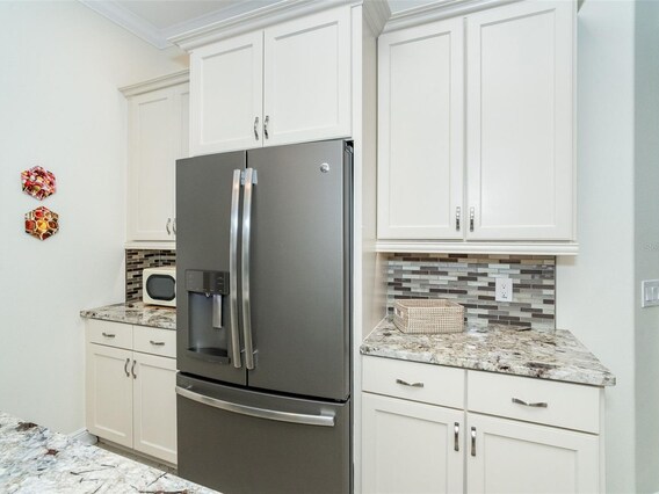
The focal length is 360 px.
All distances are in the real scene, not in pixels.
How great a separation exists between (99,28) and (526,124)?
2.67 m

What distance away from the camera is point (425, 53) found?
69.3 inches

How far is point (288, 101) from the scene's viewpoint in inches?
66.1

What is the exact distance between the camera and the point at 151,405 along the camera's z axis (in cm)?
206

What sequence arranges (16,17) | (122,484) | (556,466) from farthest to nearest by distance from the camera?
(16,17), (556,466), (122,484)

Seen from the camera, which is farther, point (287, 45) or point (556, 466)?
point (287, 45)

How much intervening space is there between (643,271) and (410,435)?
4.27 feet

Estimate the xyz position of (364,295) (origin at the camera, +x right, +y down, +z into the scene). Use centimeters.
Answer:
(16, 22, 161)

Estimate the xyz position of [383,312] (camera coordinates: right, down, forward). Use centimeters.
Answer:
(31, 38, 207)

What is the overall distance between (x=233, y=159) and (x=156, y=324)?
3.58ft

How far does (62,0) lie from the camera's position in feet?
6.93

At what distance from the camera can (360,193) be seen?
5.20 ft

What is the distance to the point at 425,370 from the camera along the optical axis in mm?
1475

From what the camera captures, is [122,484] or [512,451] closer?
[122,484]

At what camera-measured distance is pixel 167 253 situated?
2698mm

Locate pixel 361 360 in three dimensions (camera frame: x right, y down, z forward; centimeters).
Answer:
(14, 50, 157)

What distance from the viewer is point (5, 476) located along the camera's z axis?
2.13ft

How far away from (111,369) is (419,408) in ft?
6.15

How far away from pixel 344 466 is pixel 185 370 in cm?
88

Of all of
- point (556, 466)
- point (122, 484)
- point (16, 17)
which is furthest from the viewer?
point (16, 17)

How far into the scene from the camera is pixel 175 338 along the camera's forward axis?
6.32ft

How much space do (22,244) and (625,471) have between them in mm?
3260

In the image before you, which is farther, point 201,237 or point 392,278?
point 392,278
